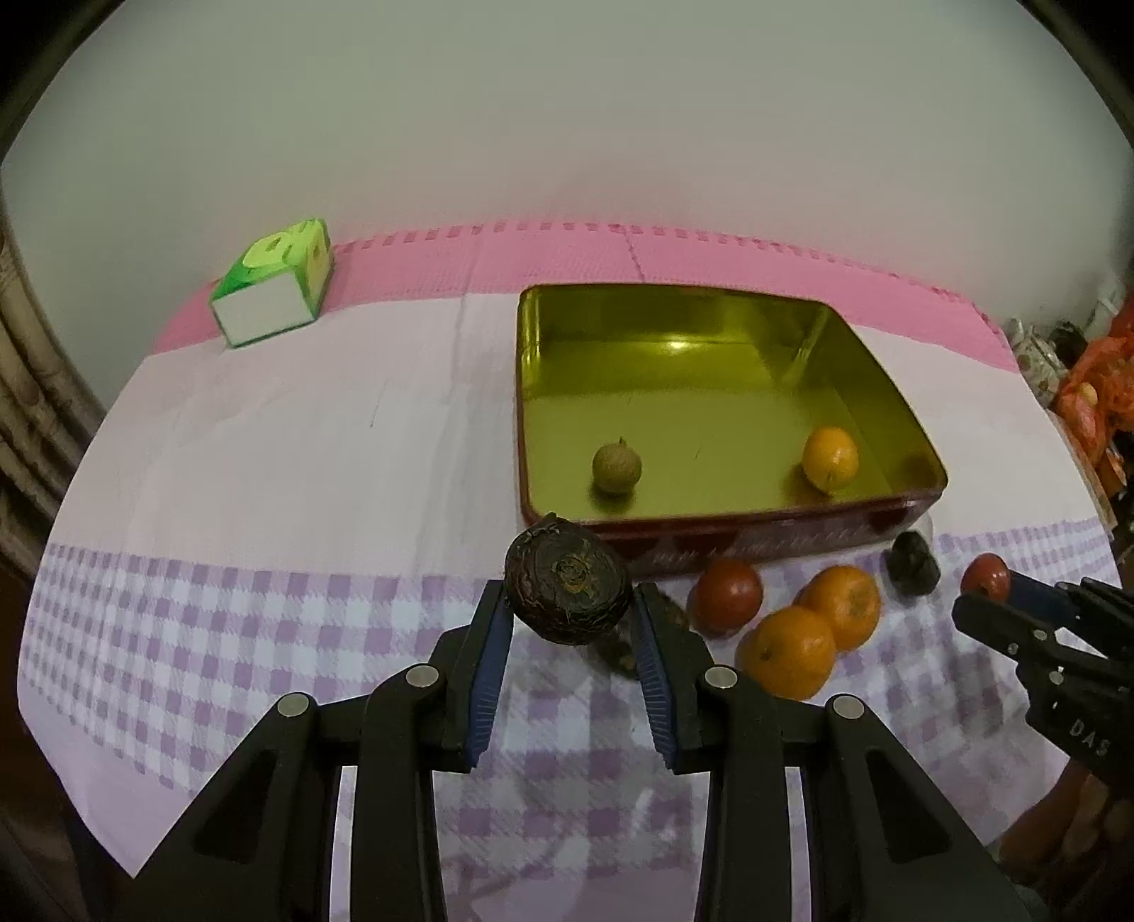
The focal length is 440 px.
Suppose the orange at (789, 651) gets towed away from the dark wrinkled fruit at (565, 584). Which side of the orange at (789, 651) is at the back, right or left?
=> left
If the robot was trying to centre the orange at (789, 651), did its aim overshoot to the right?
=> no
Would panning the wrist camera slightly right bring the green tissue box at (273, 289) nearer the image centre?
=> no
